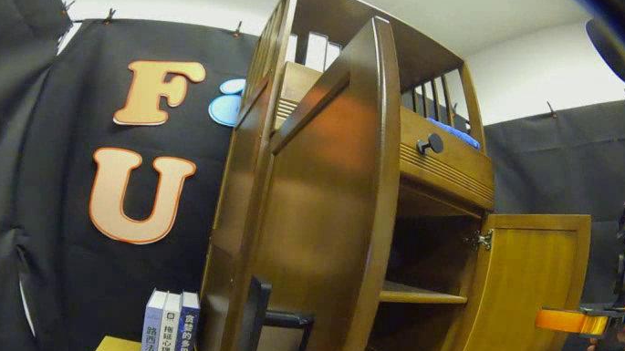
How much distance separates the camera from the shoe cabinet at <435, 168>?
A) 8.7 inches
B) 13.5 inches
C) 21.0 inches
C)

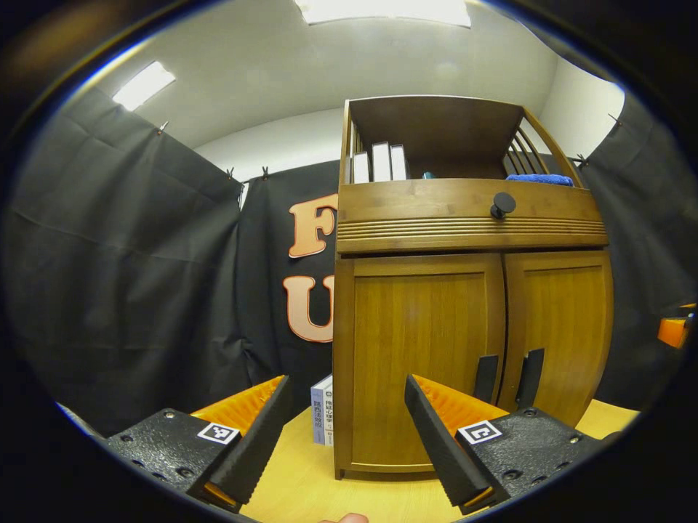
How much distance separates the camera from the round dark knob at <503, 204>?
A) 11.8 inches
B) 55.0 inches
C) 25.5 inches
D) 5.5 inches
A)

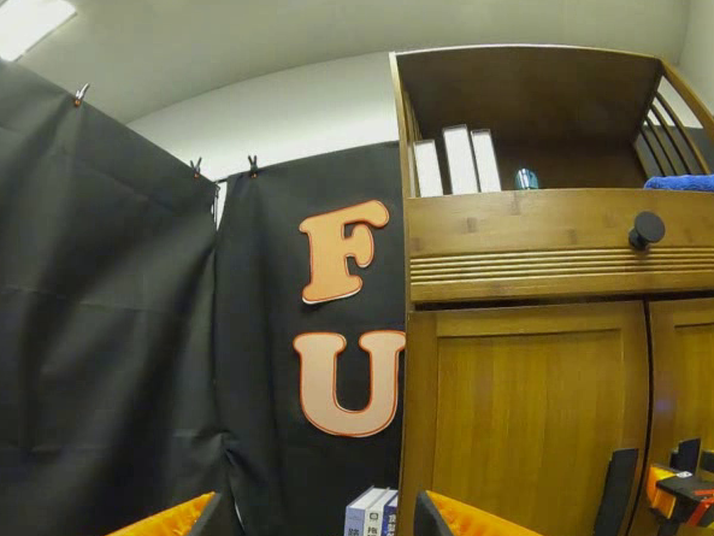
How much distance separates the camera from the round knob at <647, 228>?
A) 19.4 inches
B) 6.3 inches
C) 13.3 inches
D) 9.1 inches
C)

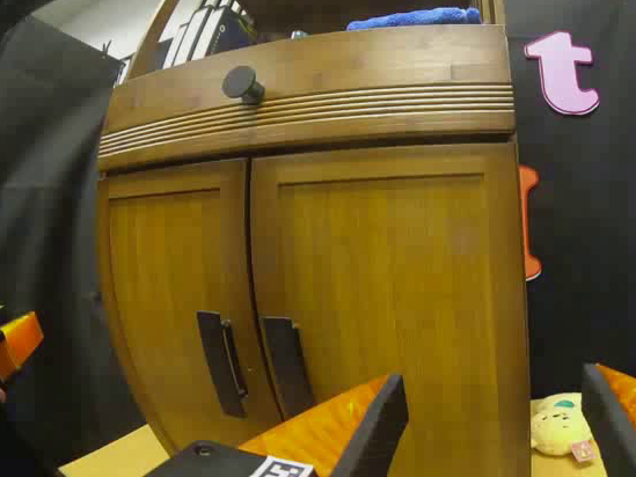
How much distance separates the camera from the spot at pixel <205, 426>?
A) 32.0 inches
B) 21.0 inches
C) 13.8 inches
B)

